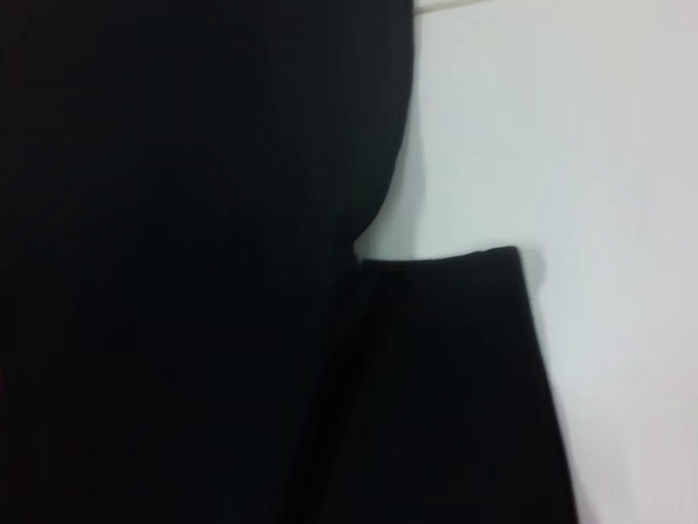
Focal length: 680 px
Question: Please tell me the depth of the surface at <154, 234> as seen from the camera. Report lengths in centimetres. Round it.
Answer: 31 cm from the camera.

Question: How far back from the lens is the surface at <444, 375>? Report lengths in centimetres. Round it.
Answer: It's roughly 24 cm from the lens.

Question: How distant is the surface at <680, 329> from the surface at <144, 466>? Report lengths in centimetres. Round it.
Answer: About 20 cm.

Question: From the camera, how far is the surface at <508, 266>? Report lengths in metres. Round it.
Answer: The surface at <508, 266> sits about 0.25 m away.

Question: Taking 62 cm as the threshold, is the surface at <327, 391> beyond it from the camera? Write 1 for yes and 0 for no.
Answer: 0

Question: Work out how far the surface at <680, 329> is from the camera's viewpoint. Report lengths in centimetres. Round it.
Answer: The camera is 22 cm from the surface at <680, 329>.

